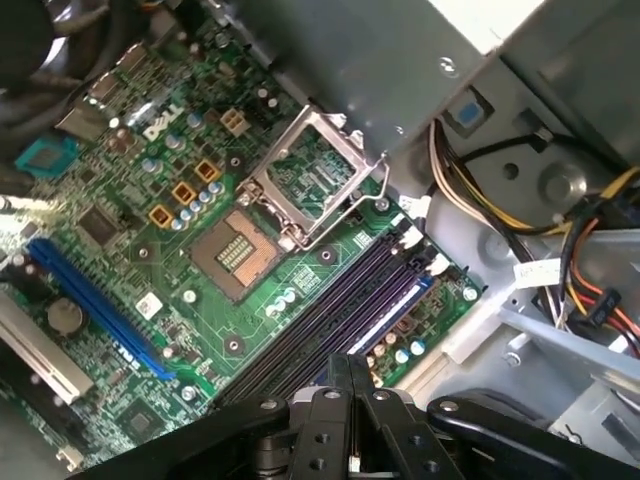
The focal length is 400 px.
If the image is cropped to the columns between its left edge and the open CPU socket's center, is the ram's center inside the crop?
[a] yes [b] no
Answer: b
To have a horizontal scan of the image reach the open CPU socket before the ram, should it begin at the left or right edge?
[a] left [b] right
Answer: a
